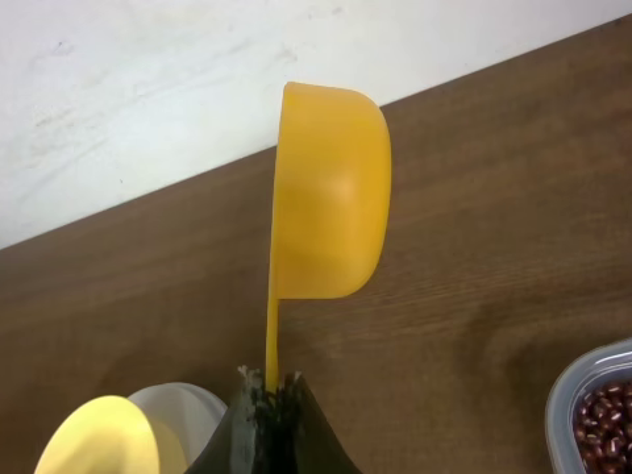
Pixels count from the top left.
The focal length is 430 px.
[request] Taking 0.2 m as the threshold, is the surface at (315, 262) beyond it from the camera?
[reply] No
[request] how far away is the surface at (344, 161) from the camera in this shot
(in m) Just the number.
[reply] 0.102
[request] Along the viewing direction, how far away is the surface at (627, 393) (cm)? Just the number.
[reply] 22.1
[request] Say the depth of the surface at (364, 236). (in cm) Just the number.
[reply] 10.5
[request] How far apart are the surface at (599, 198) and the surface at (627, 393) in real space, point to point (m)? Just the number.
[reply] 0.156
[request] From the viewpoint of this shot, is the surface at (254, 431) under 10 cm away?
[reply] Yes
